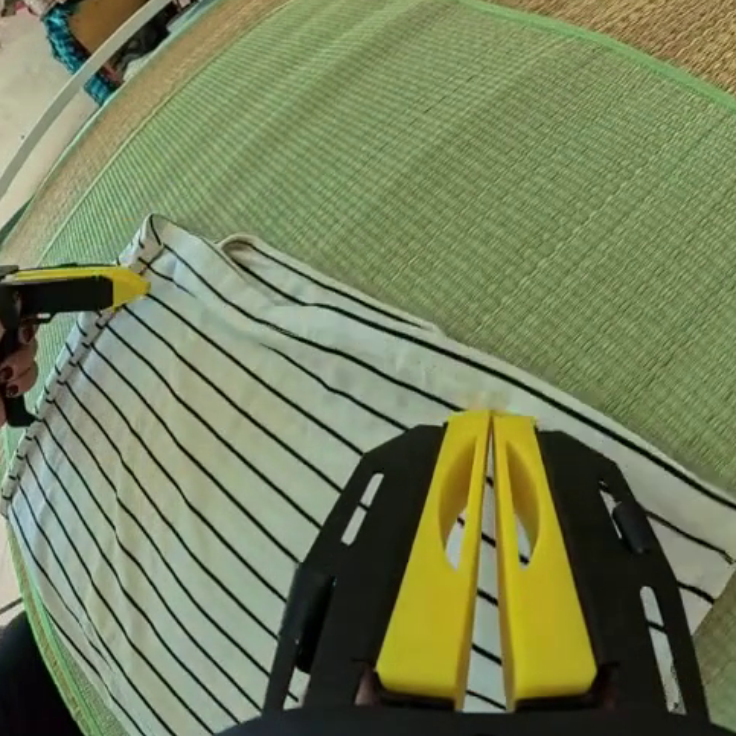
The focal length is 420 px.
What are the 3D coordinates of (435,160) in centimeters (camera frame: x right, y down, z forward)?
(3.8, -13.8, 26.7)

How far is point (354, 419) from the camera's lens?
22.2 cm

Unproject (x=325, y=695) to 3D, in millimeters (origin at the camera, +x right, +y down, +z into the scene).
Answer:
(-9, 48, 53)

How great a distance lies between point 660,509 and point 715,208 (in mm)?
173

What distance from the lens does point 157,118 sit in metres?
0.520

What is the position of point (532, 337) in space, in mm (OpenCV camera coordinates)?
(82, -17, 203)

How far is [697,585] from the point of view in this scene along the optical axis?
12.6cm

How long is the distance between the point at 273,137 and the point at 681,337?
1.179 feet

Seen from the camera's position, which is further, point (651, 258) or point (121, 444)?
point (121, 444)

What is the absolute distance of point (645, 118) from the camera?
213mm

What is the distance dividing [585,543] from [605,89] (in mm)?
305

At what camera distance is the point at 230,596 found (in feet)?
0.743

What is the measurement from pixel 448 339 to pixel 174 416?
196mm

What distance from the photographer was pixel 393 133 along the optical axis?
0.964ft

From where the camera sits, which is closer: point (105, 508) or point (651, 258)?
point (651, 258)

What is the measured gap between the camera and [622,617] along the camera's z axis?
53 mm

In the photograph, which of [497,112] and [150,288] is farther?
[150,288]

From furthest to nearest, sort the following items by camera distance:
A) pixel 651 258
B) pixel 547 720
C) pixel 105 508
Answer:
1. pixel 105 508
2. pixel 651 258
3. pixel 547 720

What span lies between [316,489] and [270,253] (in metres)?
0.171

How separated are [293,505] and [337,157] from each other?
0.246 m

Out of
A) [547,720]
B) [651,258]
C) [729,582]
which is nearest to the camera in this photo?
[547,720]

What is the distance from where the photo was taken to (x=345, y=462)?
21.7cm

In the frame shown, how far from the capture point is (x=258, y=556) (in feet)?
0.740
